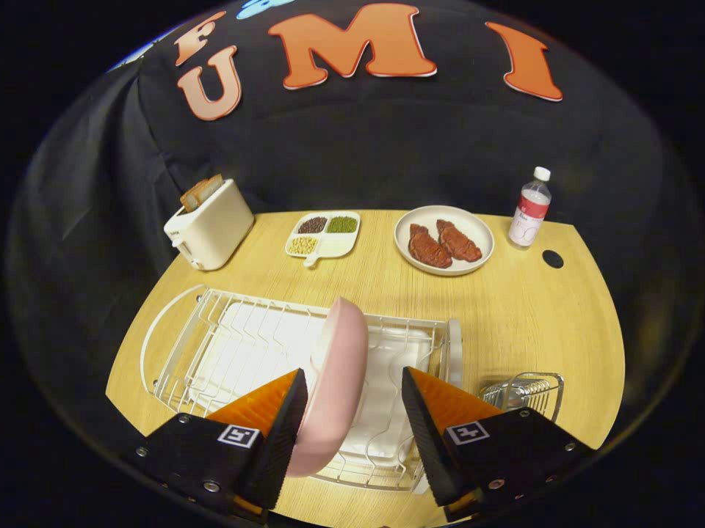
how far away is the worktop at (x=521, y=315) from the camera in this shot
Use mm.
297
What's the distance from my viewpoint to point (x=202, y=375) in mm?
300
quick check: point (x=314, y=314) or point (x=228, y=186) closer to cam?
point (x=314, y=314)
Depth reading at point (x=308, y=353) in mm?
313
